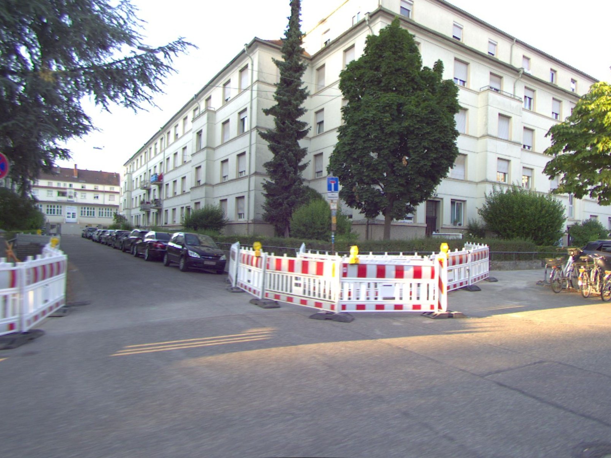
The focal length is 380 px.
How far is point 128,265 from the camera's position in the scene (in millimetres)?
15076

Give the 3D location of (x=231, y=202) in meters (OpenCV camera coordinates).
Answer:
(-5.47, -1.86, 27.91)

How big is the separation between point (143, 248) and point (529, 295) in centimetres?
1628

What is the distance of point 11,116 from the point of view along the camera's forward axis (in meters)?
10.00

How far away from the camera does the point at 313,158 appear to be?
2729 centimetres

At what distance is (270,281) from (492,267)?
1139 centimetres

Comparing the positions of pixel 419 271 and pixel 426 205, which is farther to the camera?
pixel 426 205

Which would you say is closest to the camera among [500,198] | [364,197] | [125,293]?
[125,293]

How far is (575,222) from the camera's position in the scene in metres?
30.0

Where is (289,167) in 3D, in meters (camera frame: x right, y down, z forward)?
(-0.85, -3.18, 20.35)

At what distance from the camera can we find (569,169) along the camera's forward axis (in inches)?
488

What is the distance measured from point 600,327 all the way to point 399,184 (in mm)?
9565

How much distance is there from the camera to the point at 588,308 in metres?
8.45

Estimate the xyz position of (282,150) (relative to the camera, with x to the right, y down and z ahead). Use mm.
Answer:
(-1212, -4022, 20085)

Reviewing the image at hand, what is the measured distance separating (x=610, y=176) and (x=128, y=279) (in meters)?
14.3

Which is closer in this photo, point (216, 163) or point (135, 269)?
point (135, 269)

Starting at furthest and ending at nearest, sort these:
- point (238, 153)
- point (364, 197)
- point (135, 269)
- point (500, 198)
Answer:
point (238, 153) → point (500, 198) → point (364, 197) → point (135, 269)

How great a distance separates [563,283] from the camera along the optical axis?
1052 centimetres

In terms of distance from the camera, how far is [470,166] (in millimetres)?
25883

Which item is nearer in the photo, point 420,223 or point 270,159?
point 270,159

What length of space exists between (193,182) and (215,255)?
2109 cm

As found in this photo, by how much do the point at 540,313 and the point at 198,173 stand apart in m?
29.1

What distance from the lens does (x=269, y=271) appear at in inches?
320
